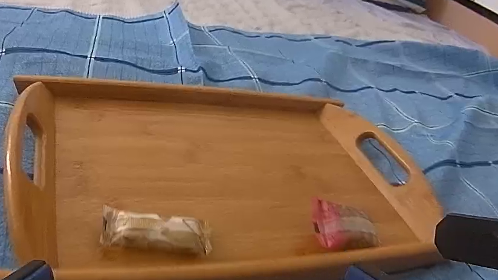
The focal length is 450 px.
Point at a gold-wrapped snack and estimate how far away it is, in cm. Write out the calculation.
Pixel: (156, 231)
Opposite edges: (103, 225), (208, 238)
Size in pixels = sqrt((208 - 103)^2 + (238 - 225)^2) = 106 px
Actual size ≈ 6.9 cm
Depth = focal length * actual size / size in pixels = 450 * 6.9 / 106 = 29.3 cm
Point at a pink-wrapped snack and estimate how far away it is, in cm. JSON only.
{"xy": [344, 231], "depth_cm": 31.2}
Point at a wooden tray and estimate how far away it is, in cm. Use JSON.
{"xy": [205, 149], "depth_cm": 40.3}
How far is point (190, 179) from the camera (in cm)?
36.3
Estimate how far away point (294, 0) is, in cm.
107.3
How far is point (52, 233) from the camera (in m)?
0.274
